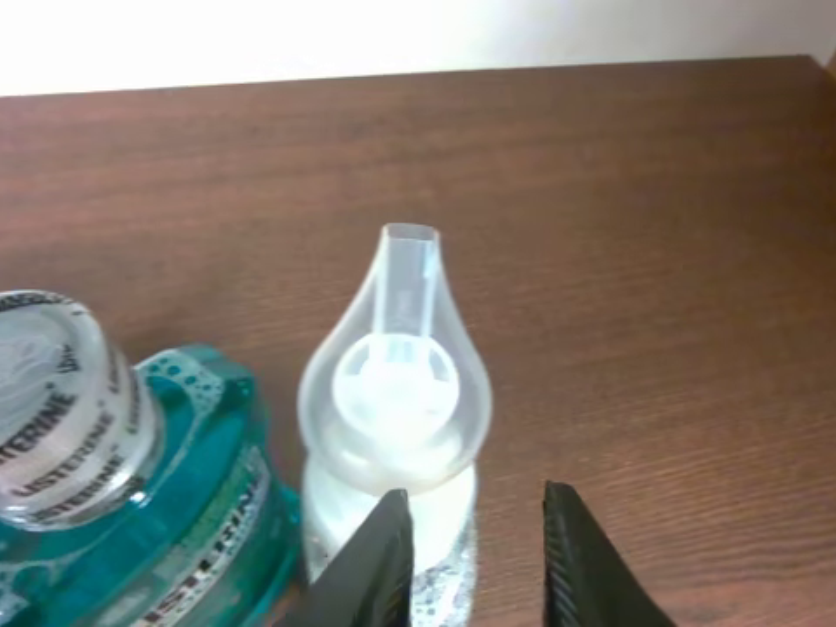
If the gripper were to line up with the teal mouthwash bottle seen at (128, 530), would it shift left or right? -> left
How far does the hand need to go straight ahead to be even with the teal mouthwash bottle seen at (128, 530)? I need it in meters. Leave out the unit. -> 0.012
